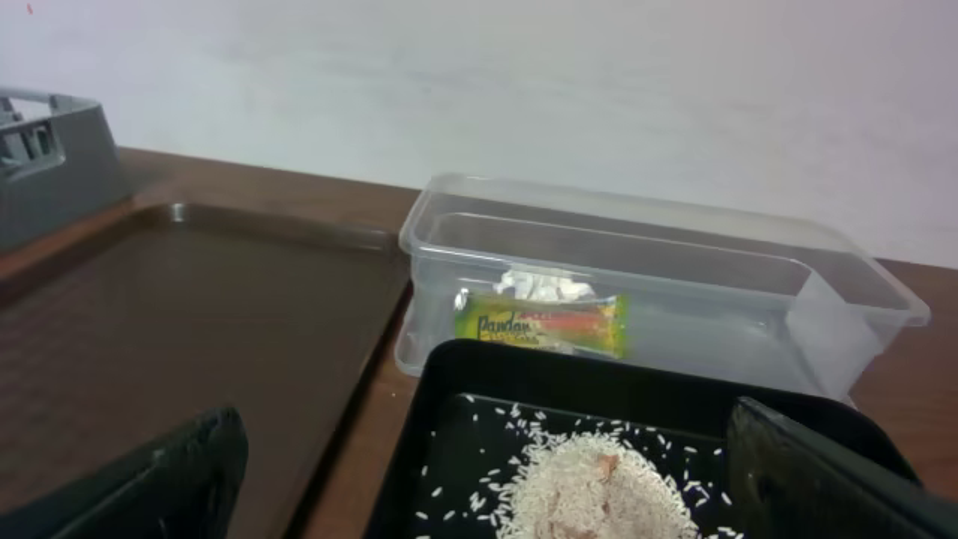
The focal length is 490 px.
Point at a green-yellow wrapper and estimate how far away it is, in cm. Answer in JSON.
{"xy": [574, 327], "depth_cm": 36.0}
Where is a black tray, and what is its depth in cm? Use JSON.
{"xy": [587, 390], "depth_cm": 30.6}
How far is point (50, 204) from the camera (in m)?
0.47
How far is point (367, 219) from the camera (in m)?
0.54
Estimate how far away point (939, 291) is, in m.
0.51
